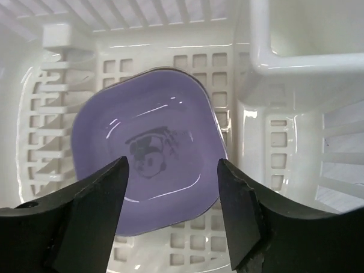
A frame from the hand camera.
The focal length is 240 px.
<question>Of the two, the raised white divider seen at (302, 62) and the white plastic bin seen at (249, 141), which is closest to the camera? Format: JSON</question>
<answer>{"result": "raised white divider"}</answer>
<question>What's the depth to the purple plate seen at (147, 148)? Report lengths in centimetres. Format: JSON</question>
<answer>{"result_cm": 25.5}</answer>
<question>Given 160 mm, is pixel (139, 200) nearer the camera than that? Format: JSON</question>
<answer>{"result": false}</answer>
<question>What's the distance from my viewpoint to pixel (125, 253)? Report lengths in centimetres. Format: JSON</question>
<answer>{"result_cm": 26.2}</answer>
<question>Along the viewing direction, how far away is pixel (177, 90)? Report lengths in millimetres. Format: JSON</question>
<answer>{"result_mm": 234}</answer>
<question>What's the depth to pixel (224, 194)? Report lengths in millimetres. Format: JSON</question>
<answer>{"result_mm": 135}</answer>
